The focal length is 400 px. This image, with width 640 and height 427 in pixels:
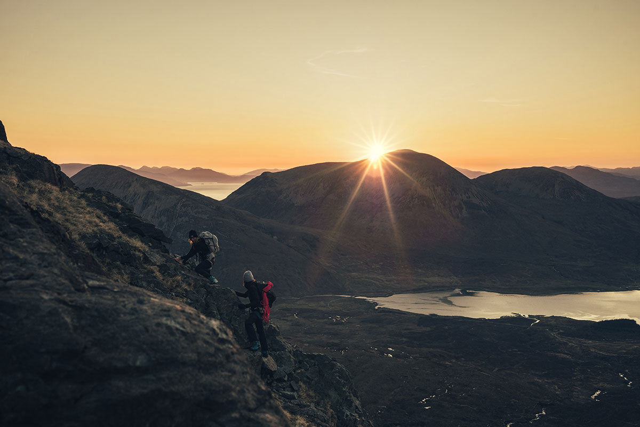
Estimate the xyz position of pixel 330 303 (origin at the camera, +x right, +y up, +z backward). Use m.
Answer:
(1.72, -14.22, -62.88)

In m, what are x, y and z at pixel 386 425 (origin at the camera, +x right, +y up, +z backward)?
(4.20, -13.39, -25.31)

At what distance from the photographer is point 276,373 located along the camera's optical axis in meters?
15.2

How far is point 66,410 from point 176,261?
10.1m

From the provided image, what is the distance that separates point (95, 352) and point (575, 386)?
3753cm

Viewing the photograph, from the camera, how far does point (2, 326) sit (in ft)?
19.8

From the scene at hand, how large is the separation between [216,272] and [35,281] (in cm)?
6318

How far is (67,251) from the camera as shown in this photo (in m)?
9.46

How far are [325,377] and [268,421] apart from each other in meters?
11.9

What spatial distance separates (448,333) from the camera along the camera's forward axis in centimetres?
4691

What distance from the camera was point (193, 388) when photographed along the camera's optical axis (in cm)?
696

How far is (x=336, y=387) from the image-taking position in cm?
1855

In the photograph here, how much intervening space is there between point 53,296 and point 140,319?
4.74 feet

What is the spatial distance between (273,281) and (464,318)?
3190 cm

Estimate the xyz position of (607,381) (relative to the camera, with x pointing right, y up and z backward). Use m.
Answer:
(24.09, -14.11, -33.53)

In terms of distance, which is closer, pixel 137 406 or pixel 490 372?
pixel 137 406

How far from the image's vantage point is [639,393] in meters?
30.2

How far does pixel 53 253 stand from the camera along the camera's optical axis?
776 centimetres

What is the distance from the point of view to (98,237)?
42.3 ft

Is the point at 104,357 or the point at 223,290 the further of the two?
the point at 223,290

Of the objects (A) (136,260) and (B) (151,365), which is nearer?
(B) (151,365)

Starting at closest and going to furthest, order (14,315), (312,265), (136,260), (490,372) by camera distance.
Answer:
(14,315) < (136,260) < (490,372) < (312,265)

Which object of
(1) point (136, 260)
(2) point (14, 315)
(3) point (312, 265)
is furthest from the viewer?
(3) point (312, 265)
